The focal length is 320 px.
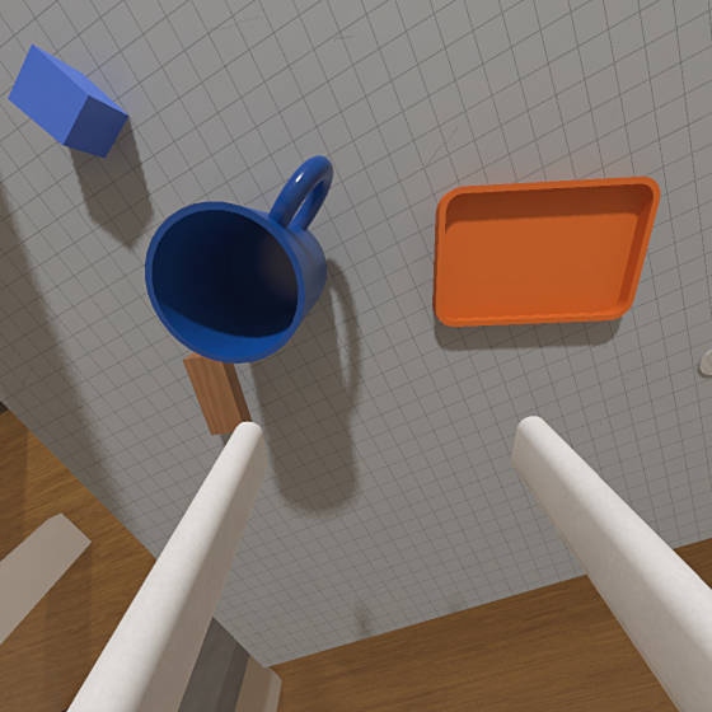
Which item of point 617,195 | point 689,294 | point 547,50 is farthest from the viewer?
point 689,294

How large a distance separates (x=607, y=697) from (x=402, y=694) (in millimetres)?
1136

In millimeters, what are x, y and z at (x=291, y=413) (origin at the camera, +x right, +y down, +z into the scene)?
(-54, 49, 268)

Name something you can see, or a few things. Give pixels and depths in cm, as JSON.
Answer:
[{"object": "block", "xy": [218, 393], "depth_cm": 24.4}, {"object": "tray", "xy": [542, 251], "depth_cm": 21.6}, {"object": "mug", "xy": [240, 270], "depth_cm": 22.3}]

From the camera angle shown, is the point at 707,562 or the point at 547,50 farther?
the point at 707,562

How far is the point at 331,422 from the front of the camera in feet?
0.886

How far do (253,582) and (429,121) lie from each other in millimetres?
440

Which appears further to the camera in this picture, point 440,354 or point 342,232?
point 440,354

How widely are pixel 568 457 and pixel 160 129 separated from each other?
26.9 centimetres

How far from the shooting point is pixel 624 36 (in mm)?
179

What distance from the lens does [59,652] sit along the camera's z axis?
172.3cm

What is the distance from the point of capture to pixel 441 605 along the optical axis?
1.143 feet

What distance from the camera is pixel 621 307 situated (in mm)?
223

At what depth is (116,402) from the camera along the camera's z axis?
26.7 cm

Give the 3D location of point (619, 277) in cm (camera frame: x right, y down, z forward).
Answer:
(18.3, -5.4, 22.2)

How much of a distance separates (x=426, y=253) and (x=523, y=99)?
10.1cm

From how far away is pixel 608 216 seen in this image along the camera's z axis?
208 millimetres

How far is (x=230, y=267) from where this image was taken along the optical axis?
8.74 inches
